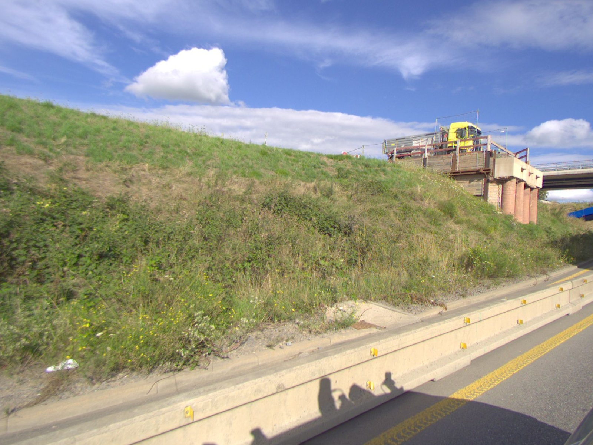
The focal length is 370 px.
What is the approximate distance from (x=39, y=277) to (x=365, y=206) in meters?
12.0

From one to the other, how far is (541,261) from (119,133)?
1610cm

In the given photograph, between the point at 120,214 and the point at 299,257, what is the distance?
165 inches

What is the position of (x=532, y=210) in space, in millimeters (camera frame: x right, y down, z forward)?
(17717, -837, 26747)

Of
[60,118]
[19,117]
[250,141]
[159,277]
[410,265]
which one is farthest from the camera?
[250,141]

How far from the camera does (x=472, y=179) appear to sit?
25662mm

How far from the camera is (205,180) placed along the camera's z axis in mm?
13635

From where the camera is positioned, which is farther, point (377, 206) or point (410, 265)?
point (377, 206)

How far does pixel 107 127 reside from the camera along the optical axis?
606 inches

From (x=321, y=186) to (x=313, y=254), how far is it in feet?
32.7

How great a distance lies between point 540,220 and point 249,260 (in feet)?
94.6

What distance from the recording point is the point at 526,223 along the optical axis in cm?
2429

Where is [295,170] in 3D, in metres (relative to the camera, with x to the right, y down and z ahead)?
(-0.03, -2.58, 18.71)

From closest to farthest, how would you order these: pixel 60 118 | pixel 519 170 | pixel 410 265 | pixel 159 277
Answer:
pixel 159 277 < pixel 410 265 < pixel 60 118 < pixel 519 170

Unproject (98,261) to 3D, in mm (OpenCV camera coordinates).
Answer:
(-3307, 618, 6340)

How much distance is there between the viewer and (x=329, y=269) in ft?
22.1

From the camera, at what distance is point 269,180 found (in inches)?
628

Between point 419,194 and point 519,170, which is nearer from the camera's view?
point 419,194

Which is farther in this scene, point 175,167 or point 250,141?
point 250,141

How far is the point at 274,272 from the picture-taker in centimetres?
645

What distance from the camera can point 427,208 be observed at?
17.9m

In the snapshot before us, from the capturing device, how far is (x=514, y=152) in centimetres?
2837

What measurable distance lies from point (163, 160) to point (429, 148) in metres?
21.9
